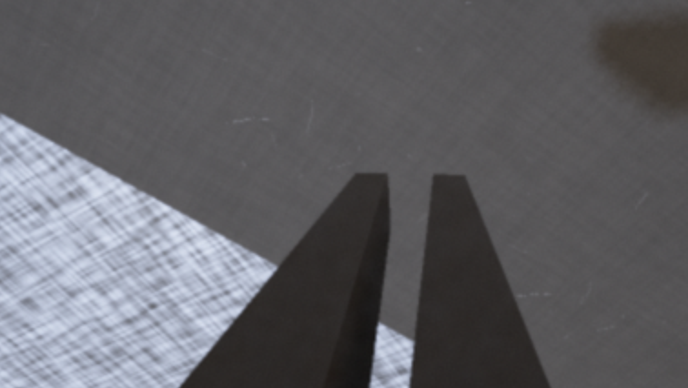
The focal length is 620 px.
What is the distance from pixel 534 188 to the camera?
0.33 m

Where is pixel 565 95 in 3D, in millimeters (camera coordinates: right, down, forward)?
(111, -49, 295)

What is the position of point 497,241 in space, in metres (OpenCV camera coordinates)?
(0.090, 0.027, 0.351)

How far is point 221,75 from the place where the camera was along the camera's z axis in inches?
12.56

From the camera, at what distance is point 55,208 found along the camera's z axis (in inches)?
15.25

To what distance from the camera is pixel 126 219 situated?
38.5cm

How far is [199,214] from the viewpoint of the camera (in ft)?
1.22

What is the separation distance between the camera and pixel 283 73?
31.3 centimetres

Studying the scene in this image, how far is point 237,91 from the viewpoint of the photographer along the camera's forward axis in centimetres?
32.3

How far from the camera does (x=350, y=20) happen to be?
29.2 centimetres

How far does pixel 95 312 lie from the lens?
0.43 metres

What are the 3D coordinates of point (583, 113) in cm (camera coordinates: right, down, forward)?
(12.2, -4.1, 29.9)
